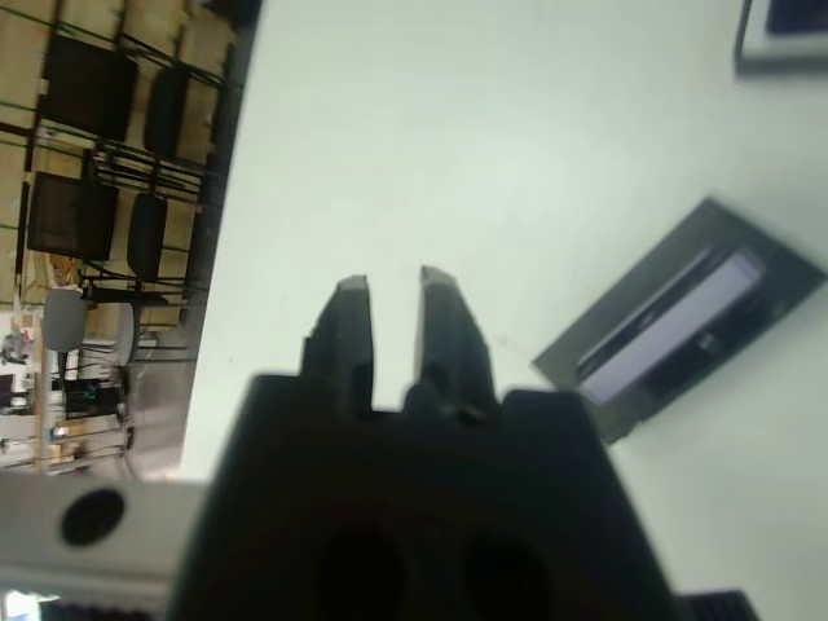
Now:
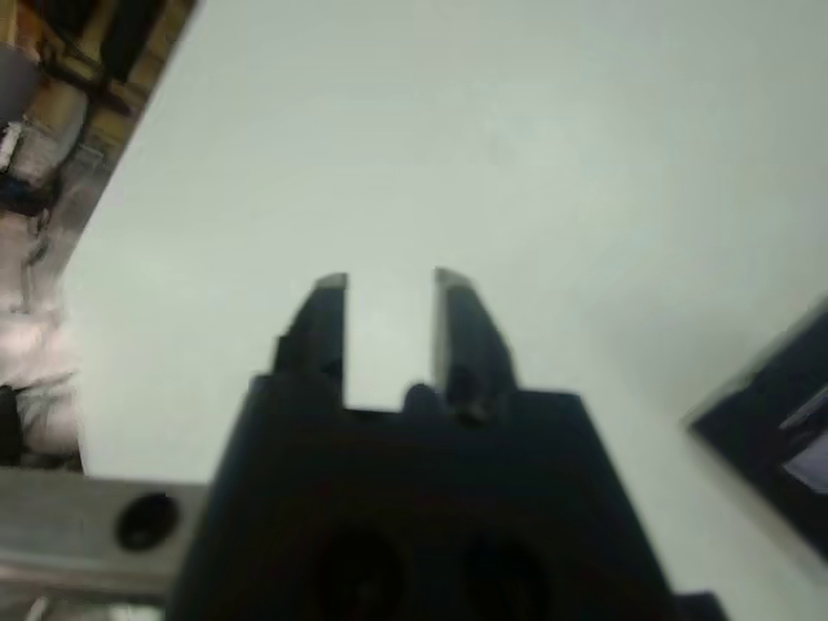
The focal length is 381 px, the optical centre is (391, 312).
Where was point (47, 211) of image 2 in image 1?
[122, 405]
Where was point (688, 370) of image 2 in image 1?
[751, 518]
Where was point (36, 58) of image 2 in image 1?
[79, 289]
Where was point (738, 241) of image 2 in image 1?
[742, 399]
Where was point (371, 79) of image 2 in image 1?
[379, 296]
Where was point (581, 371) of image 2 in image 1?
[664, 532]
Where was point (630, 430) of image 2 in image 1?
[726, 578]
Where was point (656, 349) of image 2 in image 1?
[718, 504]
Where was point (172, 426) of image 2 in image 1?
out of view
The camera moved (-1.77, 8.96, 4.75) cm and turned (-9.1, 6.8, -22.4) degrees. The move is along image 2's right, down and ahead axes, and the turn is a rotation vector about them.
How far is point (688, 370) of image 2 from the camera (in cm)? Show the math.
Match in image 1: (751, 518)
Lens distortion: too large to triangulate
Depth by eye ~ 14.5 cm
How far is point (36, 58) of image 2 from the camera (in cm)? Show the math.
Match in image 1: (79, 289)
Lens distortion: too large to triangulate
Depth by eye ~ 172.2 cm
